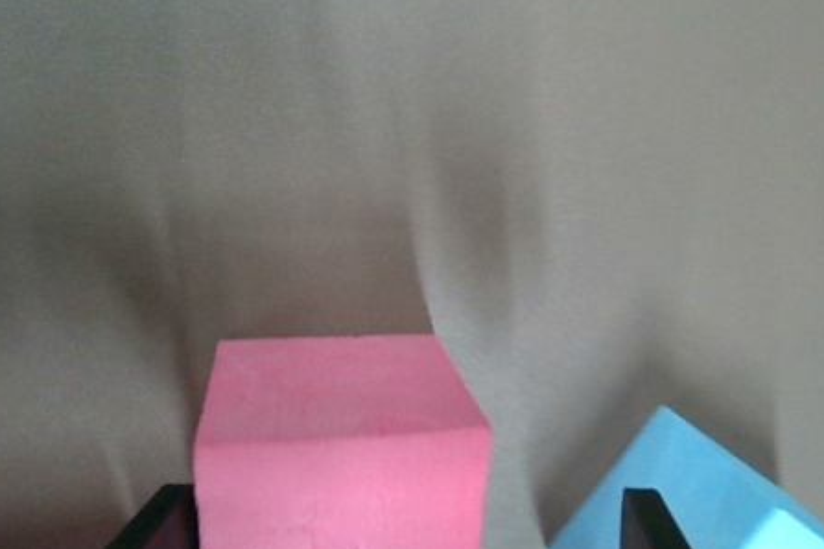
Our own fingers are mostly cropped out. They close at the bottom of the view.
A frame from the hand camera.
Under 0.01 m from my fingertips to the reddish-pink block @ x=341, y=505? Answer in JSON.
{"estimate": false}

